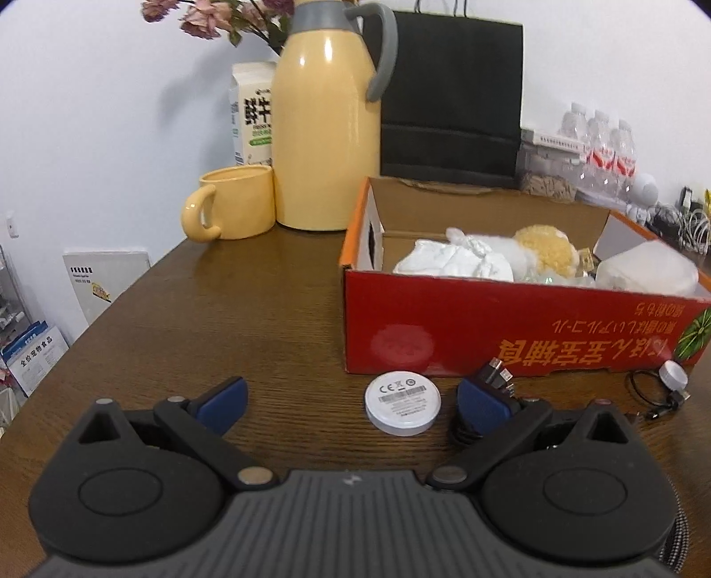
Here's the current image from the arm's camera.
(1) Can you tell me which is farther away, the red cardboard box at column 511, row 329 or the yellow plush toy at column 545, row 249?
Solution: the yellow plush toy
(2) Can you tell me which is farther away, the yellow thermos at column 327, row 125 or the white round puck at column 403, row 403?
Solution: the yellow thermos
(3) Can you tell me which is farther away, the point at column 529, row 436 or the point at column 485, row 273?
Solution: the point at column 485, row 273
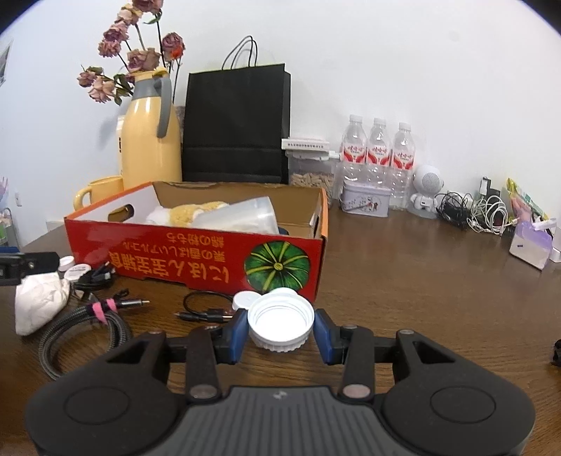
(4) Can you tell me which is farther away, the red cardboard box at column 175, row 256 or the wide white cap at column 281, row 317?
Solution: the red cardboard box
(5) Can you tell me which is farther away, the point at column 244, row 260 or the point at column 117, row 160?
Solution: the point at column 117, row 160
(6) Can you tell me which is farther away, the point at column 372, row 81 or the point at column 463, row 256?
Solution: the point at column 372, row 81
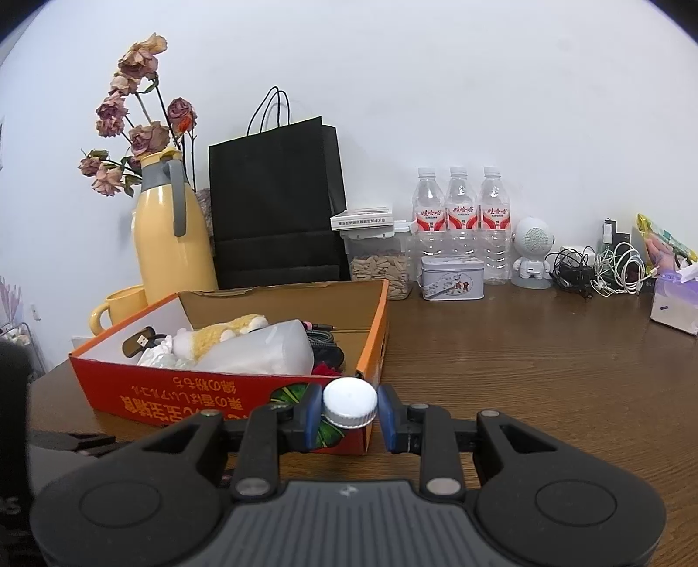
(7) Can you tell me which is farther away, the white bottle cap at column 350, row 401 or the yellow mug at column 120, row 305?
Solution: the yellow mug
(8) Can you tell me which is farther away, the point at column 220, row 61 or the yellow thermos at column 173, row 240?
Solution: the point at column 220, row 61
